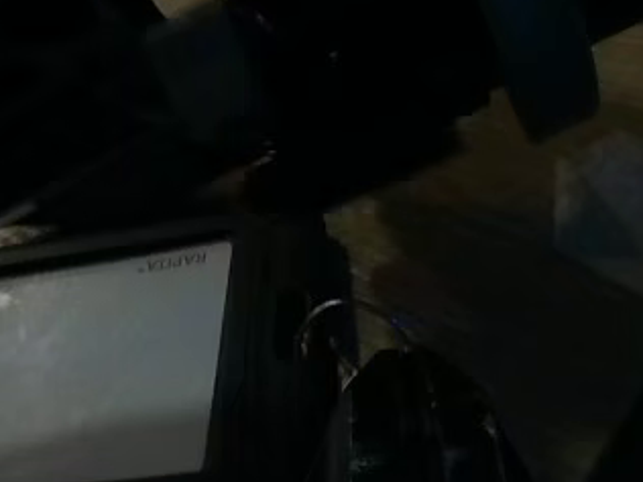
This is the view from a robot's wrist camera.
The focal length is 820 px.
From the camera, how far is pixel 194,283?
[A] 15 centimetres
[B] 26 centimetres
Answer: A
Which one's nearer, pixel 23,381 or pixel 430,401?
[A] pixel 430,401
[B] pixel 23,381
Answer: A
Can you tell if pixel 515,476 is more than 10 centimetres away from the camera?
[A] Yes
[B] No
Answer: B
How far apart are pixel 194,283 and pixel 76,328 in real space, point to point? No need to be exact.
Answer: 2 centimetres
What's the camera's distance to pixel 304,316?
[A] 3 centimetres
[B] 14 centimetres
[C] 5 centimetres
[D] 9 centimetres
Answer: B
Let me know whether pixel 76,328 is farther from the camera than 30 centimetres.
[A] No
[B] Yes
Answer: A
